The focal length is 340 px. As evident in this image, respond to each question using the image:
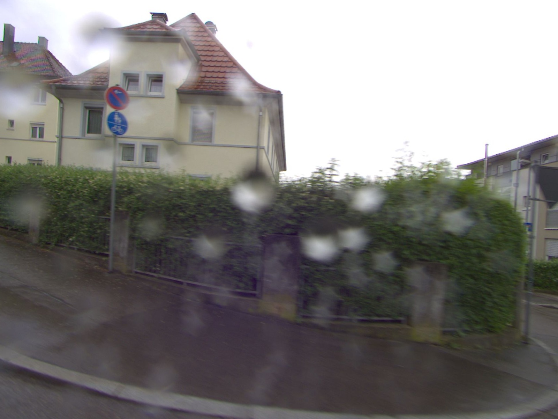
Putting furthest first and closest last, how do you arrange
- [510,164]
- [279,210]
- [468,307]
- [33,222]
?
[510,164]
[33,222]
[468,307]
[279,210]

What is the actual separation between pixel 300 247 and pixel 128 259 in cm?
316

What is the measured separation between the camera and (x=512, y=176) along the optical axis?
2405cm

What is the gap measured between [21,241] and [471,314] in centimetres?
957

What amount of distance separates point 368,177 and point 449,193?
50.3 inches

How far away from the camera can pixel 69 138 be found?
14116 mm

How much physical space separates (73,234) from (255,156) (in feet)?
26.3

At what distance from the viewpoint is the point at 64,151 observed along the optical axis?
14.1 m

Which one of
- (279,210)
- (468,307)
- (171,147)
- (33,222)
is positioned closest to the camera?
(279,210)

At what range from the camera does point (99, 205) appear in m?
6.67

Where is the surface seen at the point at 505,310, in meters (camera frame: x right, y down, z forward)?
(3.83, 1.64, 5.93)

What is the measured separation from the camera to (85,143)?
14156mm

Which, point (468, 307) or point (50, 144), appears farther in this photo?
point (50, 144)

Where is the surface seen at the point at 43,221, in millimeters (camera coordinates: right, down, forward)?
(-5312, 260, 7557)

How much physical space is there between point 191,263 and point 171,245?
49 centimetres

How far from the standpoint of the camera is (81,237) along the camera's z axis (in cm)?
694

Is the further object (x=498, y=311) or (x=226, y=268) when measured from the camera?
(x=498, y=311)

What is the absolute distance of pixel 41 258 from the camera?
6422 mm

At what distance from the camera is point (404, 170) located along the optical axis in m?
5.55

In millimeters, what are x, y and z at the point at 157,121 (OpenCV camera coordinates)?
(-4755, -3300, 13427)

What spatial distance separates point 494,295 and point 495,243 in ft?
2.77

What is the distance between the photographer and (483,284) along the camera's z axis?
18.0 feet
